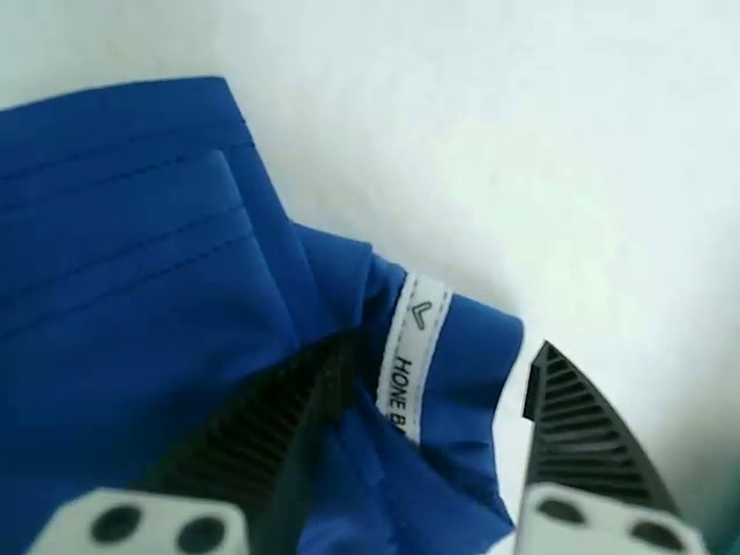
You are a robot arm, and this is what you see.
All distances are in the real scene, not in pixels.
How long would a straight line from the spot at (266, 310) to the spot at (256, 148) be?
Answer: Around 1.4 in, point to point.
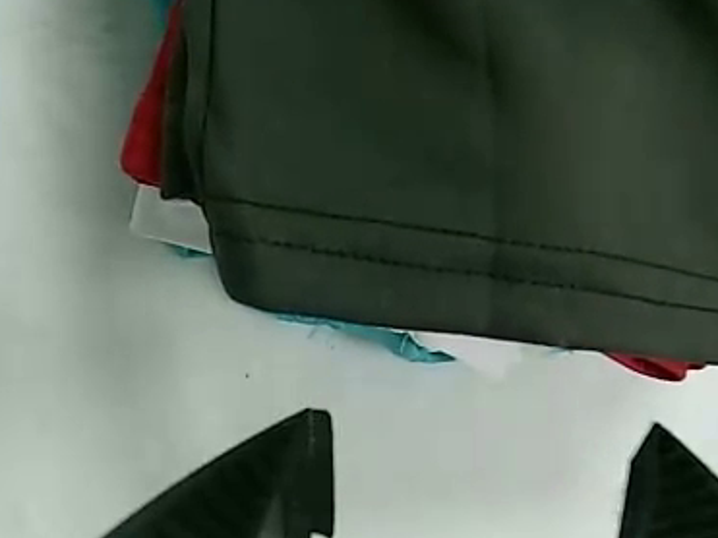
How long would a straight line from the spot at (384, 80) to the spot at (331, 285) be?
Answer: Around 1.5 in, point to point.
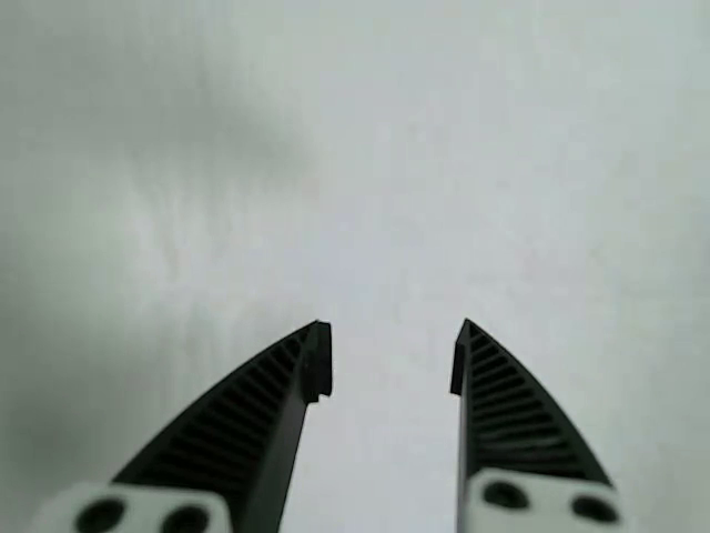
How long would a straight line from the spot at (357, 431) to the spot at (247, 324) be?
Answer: Around 2.7 in, point to point.
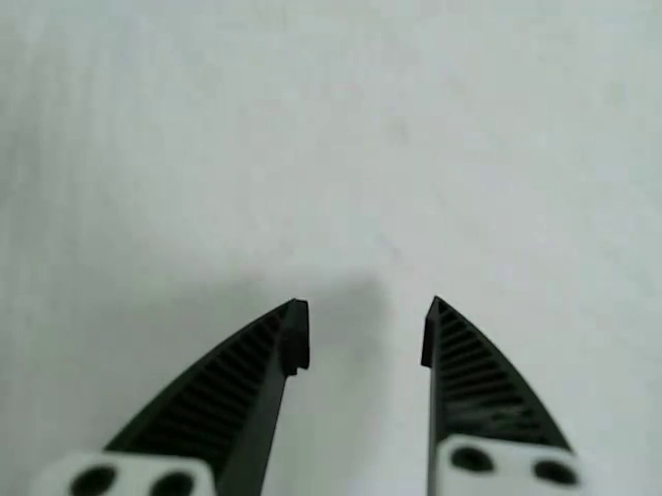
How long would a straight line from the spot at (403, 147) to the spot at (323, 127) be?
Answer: Around 1.2 in, point to point.
